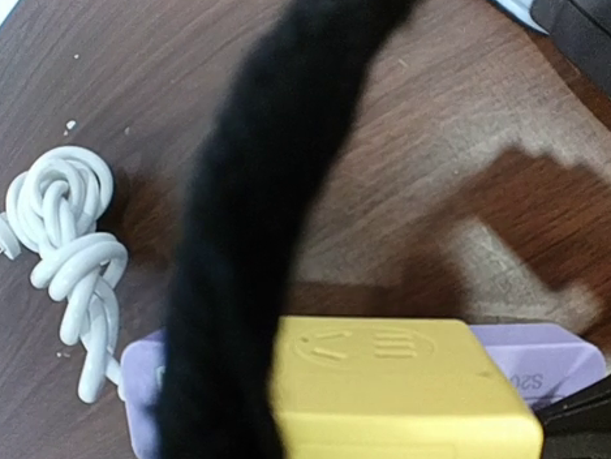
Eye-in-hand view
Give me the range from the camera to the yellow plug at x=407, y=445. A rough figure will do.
Approx. 2 inches

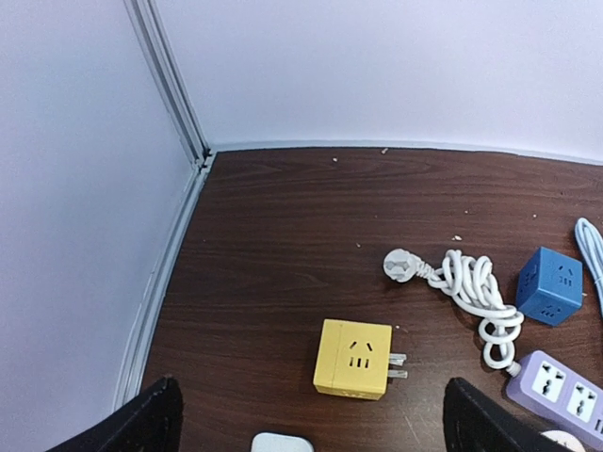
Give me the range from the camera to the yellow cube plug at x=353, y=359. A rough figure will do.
Approx. 10 inches

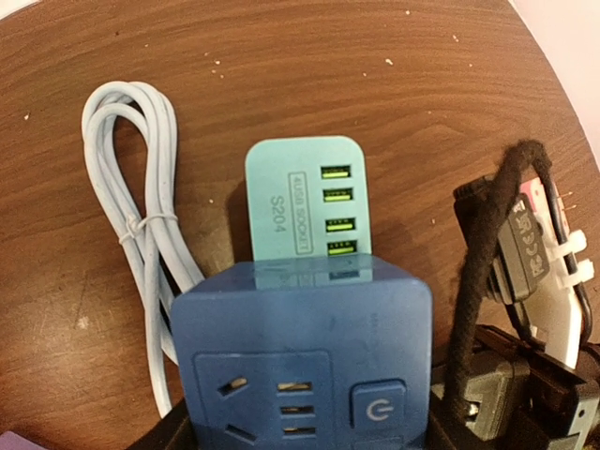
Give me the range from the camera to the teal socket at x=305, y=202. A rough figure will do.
Approx. 5 inches

